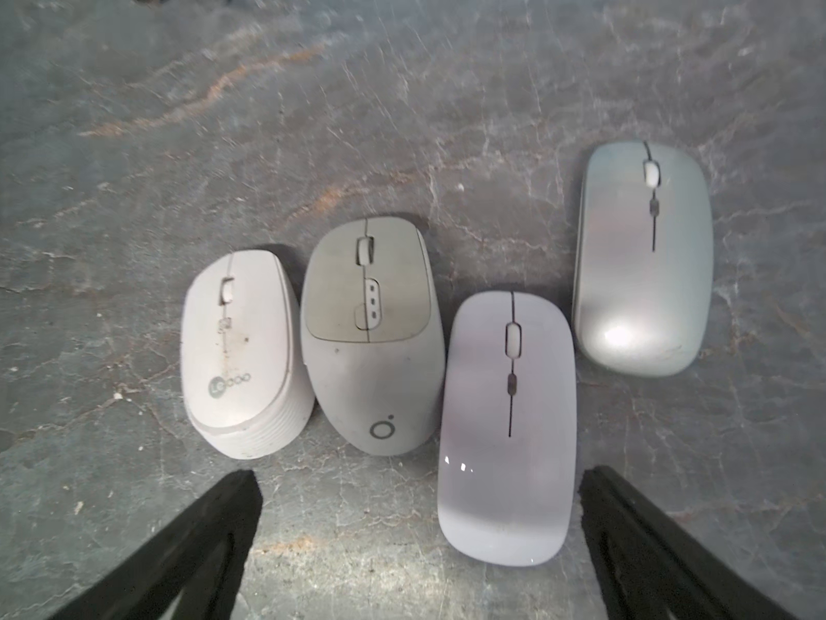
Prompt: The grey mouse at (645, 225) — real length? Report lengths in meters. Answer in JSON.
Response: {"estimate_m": 0.107}

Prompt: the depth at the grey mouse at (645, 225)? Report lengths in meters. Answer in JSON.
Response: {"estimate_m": 0.161}

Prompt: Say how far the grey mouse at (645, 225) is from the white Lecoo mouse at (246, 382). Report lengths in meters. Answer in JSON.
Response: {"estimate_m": 0.196}

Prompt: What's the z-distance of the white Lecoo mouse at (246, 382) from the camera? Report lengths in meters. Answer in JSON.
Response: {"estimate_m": 0.158}

